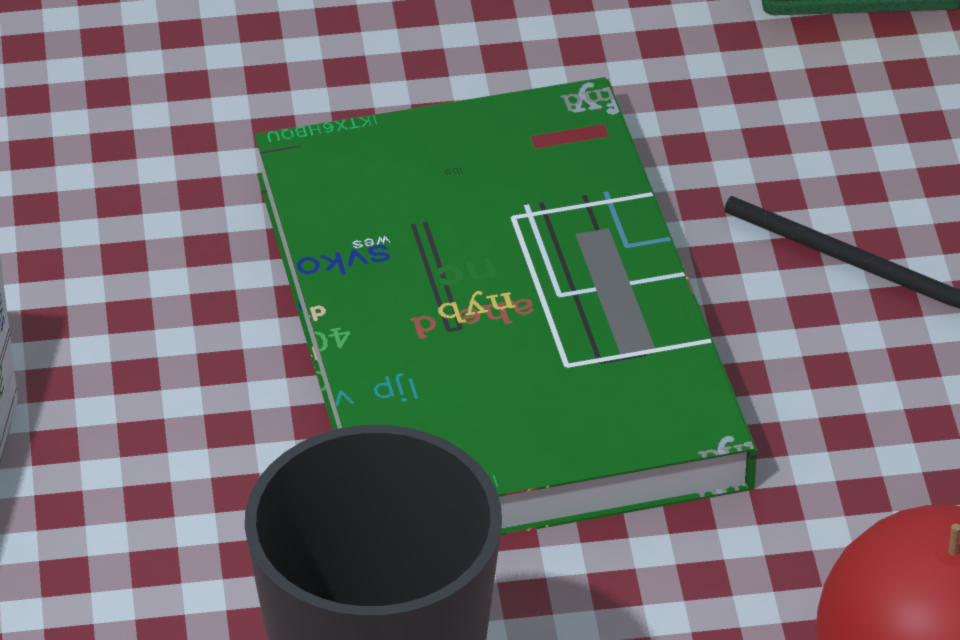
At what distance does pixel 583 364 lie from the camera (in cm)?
118.8

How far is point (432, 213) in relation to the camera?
4.053 ft

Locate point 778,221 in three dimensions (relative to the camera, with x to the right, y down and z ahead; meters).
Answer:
(0.095, -0.031, 1.250)

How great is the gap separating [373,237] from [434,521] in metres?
0.193

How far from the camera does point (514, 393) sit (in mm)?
1180

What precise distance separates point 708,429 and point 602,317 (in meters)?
0.056

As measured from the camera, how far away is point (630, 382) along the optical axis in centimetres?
118.3

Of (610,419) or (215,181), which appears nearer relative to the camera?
(610,419)

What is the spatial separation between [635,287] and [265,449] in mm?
125

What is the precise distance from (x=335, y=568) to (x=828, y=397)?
204 millimetres

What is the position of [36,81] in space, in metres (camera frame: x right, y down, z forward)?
(-0.147, -0.079, 1.308)

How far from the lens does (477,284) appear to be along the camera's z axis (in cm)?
121.3

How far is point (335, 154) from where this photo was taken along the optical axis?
125.5 centimetres

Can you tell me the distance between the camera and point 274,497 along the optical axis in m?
1.032

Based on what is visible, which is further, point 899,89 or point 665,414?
point 899,89

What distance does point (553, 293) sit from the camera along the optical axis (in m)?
1.210

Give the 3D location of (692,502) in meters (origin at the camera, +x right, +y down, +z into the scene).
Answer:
(0.063, 0.054, 1.173)

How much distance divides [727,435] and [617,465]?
1.38 inches

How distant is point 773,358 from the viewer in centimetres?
121.5

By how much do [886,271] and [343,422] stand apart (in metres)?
0.185
